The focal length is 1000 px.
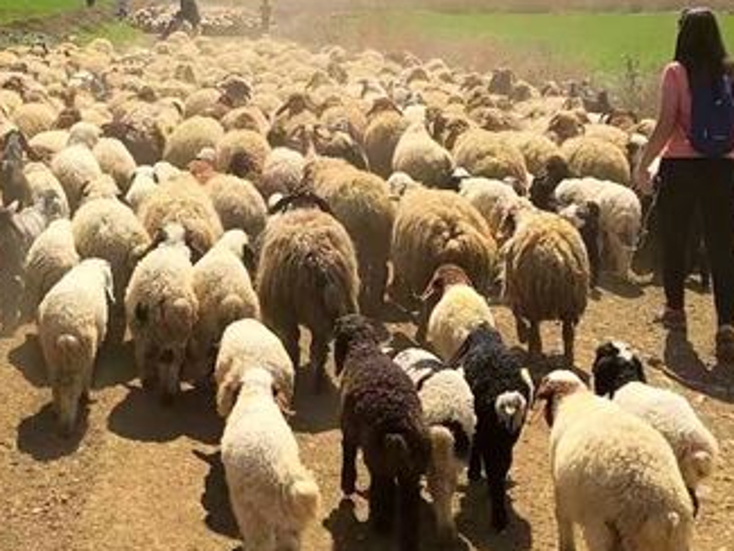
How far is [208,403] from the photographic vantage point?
28.2 ft

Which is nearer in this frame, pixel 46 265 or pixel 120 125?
pixel 46 265

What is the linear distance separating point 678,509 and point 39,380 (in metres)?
5.47

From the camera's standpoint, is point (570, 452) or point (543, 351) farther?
point (543, 351)

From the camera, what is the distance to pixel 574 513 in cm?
600

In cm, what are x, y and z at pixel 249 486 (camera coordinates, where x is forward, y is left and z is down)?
(585, 70, 120)

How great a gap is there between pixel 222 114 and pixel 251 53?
47.9ft

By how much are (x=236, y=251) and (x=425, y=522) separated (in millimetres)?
3554

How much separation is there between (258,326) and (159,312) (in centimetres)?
90

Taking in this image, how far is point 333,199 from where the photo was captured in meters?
11.1

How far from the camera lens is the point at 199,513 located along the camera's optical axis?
22.9ft

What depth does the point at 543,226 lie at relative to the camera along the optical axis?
31.8 ft

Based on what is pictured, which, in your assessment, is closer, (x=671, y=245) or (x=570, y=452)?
(x=570, y=452)

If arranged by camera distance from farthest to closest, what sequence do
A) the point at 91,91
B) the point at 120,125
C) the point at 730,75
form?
the point at 91,91 > the point at 120,125 > the point at 730,75

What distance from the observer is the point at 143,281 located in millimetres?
8491

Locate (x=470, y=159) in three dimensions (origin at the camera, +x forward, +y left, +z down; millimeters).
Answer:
(14519, -1409, -1678)

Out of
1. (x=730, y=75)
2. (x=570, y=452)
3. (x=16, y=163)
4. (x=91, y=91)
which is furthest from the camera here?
(x=91, y=91)

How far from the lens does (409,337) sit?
10.3m

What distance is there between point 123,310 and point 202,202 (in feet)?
4.72

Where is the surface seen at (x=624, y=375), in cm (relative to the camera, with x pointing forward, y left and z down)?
(769, -180, 69)

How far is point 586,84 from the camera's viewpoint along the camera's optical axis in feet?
92.7

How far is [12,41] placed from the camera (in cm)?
3191

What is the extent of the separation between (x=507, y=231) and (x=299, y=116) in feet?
20.2
